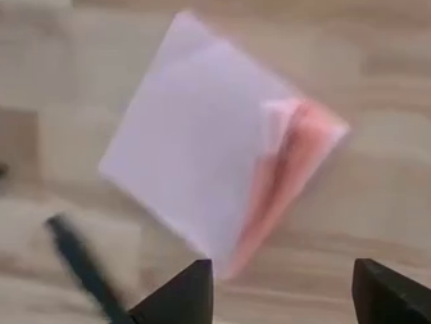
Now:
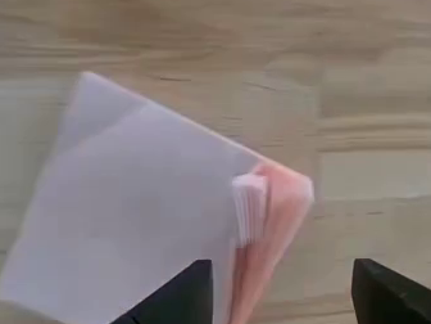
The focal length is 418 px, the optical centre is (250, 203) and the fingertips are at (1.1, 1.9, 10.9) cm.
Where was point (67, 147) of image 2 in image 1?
[158, 69]
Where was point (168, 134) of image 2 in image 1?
[229, 67]
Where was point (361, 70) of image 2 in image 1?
[403, 39]
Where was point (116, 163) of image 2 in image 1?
[189, 86]
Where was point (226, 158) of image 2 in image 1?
[268, 90]
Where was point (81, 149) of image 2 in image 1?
[168, 72]
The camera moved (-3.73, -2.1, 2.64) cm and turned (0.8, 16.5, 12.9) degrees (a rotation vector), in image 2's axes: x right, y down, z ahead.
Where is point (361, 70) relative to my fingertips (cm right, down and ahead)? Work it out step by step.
Same point in image 1: (403, 39)
Lens distortion: small
With the camera's turn undone = (403, 39) rotated by (-0.8, -16.5, -12.9) degrees = (240, 38)
Disparity in x = 240 - 361 = -121 px
Pixels from centre = 240 - 250 = -10 px
Depth = (focal length × move right - pixels from centre × move ahead) / disparity = (418 × (-3.73) - (-10) × 2.64) / (-121) = (-1559.14 - (-26.4)) / (-121) = -1532.74 / (-121) = 12.7 cm
Right of the camera = (x - centre x) × depth / focal length = (361 - 250) × 12.7 / 418 = 3.4 cm
Down from the camera = (y - centre y) × depth / focal length = (70 - 203) × 12.7 / 418 = -4.0 cm
Offset = (right, down, depth) - fingertips = (3.4, -4.0, 12.7) - (1.1, 1.9, 10.9) = (2.3, -5.9, 1.8) cm
Is that point where the fingertips would close? no
